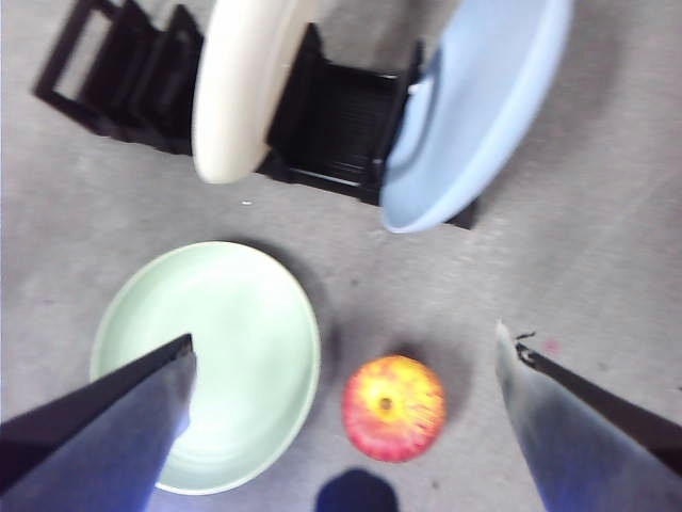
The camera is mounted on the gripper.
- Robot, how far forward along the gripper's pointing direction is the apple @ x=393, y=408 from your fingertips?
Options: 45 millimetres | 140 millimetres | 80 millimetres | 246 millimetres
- 140 millimetres
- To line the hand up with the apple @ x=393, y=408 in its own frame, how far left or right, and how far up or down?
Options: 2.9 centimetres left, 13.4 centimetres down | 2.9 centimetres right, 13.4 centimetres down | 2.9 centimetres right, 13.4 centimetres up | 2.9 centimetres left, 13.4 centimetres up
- 2.9 centimetres right, 13.4 centimetres down
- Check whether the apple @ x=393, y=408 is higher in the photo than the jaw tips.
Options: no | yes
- no
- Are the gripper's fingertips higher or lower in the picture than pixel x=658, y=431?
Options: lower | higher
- higher
